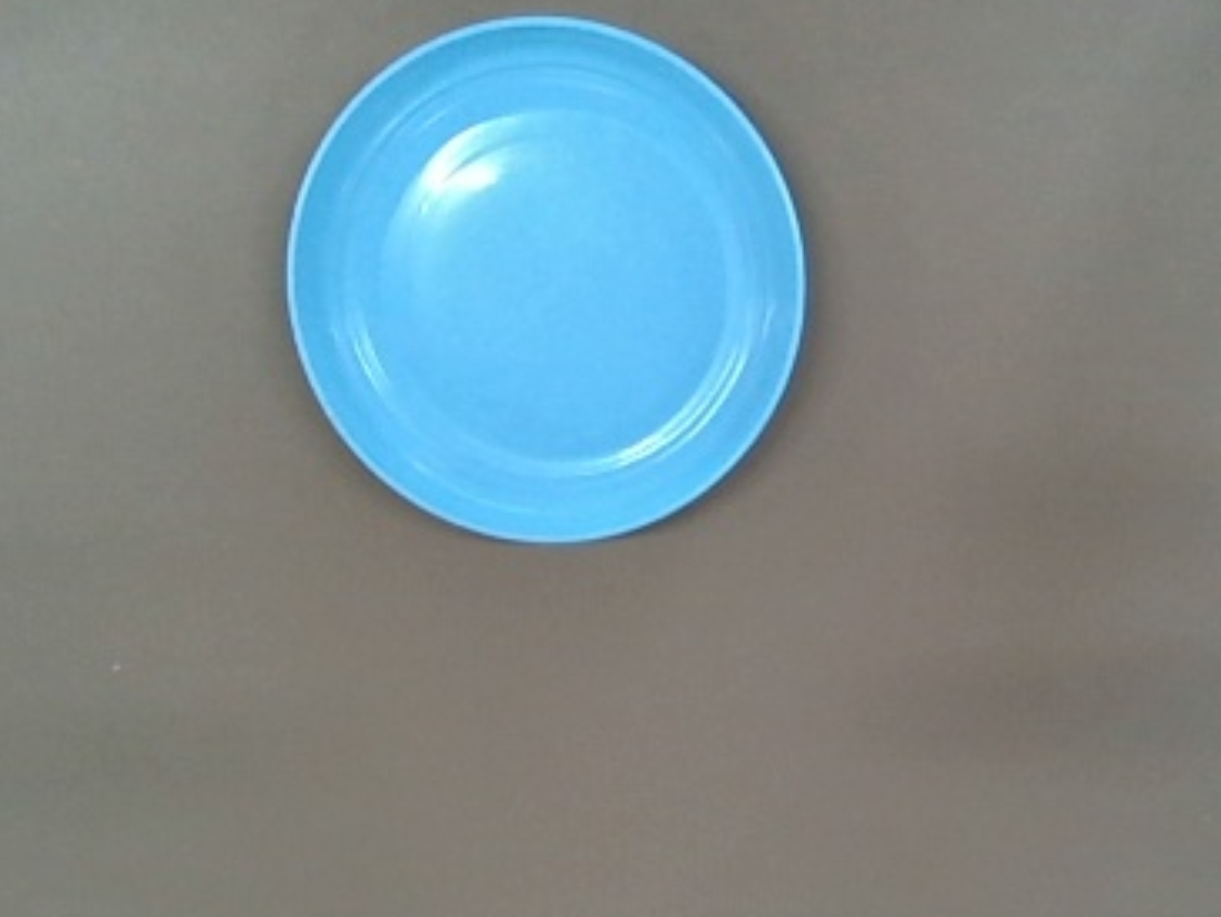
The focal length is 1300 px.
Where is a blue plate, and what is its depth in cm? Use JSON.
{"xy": [543, 239], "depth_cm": 50.7}
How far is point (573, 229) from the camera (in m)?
0.506
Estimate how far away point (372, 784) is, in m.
0.569
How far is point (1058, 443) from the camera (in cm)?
52.8
